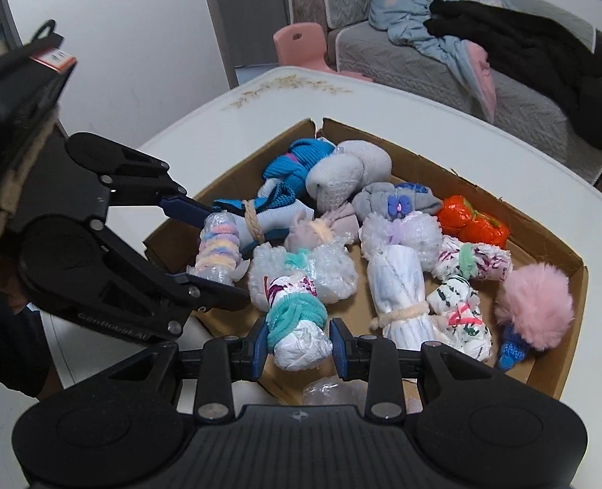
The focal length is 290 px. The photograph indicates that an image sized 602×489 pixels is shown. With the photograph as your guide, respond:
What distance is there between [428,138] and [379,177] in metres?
0.166

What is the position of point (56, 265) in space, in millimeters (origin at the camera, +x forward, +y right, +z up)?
(87, -99, -6)

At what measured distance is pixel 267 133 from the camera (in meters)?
0.324

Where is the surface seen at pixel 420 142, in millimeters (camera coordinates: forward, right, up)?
(328, 147, 129)

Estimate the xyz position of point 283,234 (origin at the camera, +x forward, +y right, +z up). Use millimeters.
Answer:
(216, -13, 8)

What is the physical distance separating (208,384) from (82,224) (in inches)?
3.69

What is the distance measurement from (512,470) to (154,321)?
0.134 meters

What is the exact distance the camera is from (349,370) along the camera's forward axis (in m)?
0.095

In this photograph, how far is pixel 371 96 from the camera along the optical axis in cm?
40.5

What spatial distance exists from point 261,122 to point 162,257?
0.706ft

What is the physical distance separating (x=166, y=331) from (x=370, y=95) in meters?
0.431

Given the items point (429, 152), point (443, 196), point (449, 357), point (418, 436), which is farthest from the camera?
point (429, 152)

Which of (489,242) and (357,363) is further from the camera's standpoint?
(489,242)

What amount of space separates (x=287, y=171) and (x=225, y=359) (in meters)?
0.175

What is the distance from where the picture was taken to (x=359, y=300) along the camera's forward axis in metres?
0.202

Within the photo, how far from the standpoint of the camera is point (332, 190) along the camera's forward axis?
213mm

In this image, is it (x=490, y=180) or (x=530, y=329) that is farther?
(x=490, y=180)

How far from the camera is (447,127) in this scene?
0.363 meters

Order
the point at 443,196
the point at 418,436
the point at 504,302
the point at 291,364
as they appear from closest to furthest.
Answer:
the point at 418,436 → the point at 291,364 → the point at 504,302 → the point at 443,196

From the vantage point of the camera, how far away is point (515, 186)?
0.291m

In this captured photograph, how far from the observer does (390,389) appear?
6.4 cm

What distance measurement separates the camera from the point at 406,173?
24.9 centimetres

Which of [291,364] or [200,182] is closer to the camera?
[291,364]
